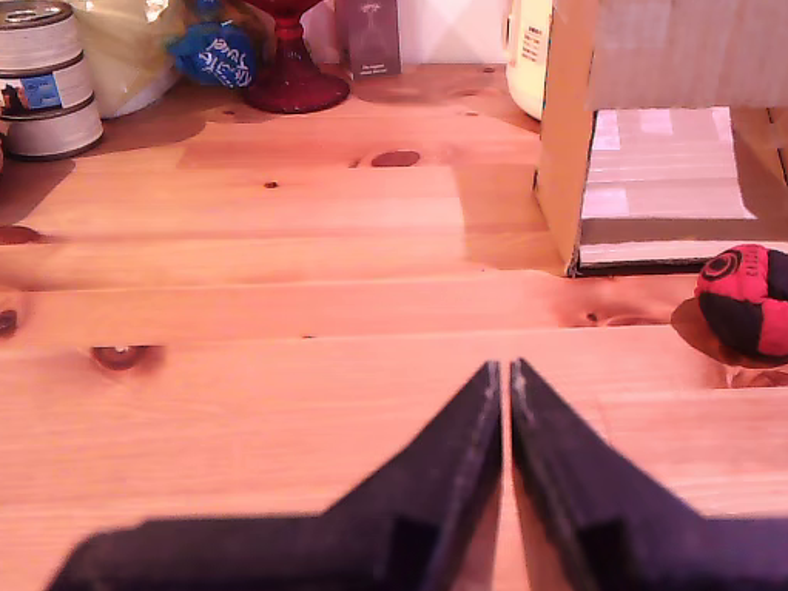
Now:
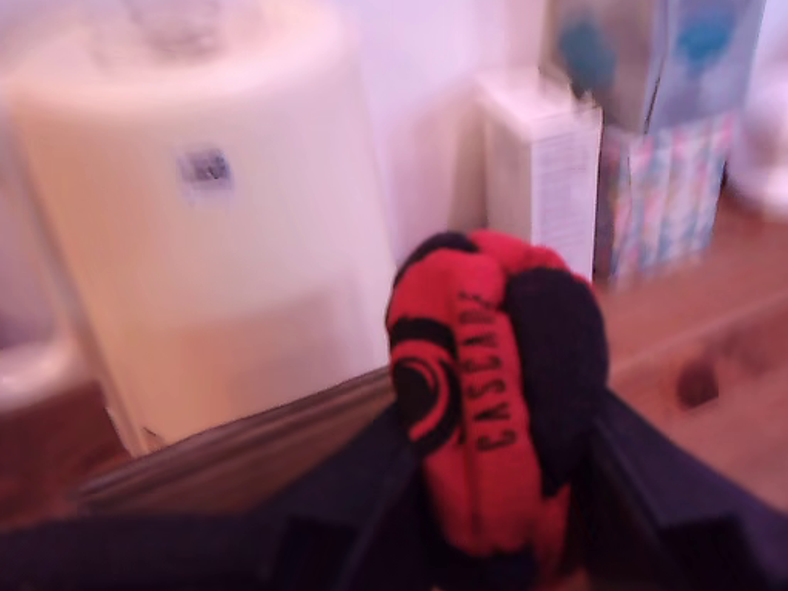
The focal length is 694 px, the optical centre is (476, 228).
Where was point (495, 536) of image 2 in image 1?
moved
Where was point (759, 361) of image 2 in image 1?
out of view
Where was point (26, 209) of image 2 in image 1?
out of view
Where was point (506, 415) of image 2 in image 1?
moved
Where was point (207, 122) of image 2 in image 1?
out of view
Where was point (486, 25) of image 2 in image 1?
out of view
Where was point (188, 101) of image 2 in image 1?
out of view
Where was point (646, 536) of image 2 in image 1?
on the gripper
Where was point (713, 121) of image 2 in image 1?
out of view
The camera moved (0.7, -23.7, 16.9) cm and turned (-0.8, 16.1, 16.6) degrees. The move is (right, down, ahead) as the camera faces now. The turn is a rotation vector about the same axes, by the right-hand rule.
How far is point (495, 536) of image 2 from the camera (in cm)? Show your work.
In image 1: it moved, so can't triangulate
Depth ≈ 9.1 cm
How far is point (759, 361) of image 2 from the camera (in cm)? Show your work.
In image 1: out of view, so can't triangulate
Depth ≈ 47.2 cm
